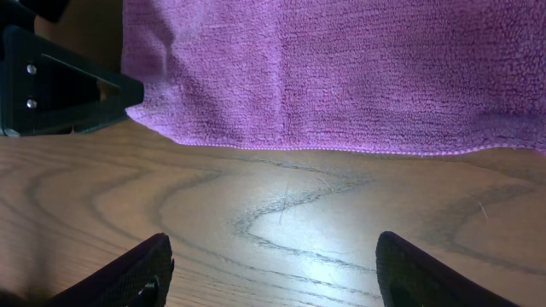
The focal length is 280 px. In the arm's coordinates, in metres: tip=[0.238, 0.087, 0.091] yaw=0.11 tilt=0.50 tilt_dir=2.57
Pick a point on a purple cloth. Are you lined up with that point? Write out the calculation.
Purple cloth: at (367, 76)
Where the gripper would land: (330, 185)
Gap right in the image ≈ 0.021 m
Gap up in the image ≈ 0.072 m
Image right, in the arm's axes = (cos(yaw), sin(yaw)) = (cos(0.11), sin(0.11)) = (0.994, 0.110)
Image up, in the arm's axes = (-sin(yaw), cos(yaw)) = (-0.110, 0.994)
Move = gap right × image right + gap up × image up = 0.021 × (0.994, 0.110) + 0.072 × (-0.110, 0.994) = (0.013, 0.074) m
New position = tip + move = (0.238, 0.087) + (0.013, 0.074) = (0.251, 0.161) m
Distance to move = √(0.013² + 0.074²) = 0.075 m
Lined up (within 0.02 m)? 0.075 ≥ 0.02, so no
